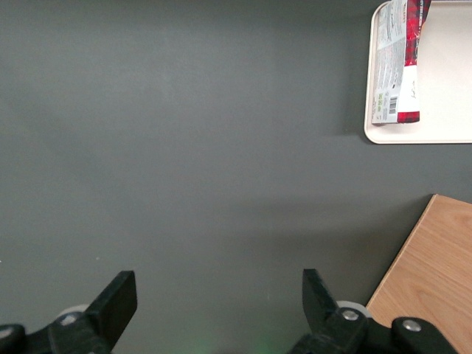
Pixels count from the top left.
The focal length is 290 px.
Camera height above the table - 59.0 cm.
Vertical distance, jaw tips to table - 43.9 cm.
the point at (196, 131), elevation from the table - 0.0 cm.
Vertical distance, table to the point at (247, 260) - 0.0 cm.
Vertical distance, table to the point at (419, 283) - 10.2 cm.
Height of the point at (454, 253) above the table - 12.8 cm.
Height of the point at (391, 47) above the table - 4.9 cm.
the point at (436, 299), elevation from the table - 15.0 cm.
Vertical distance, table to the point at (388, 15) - 2.8 cm.
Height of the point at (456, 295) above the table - 17.4 cm.
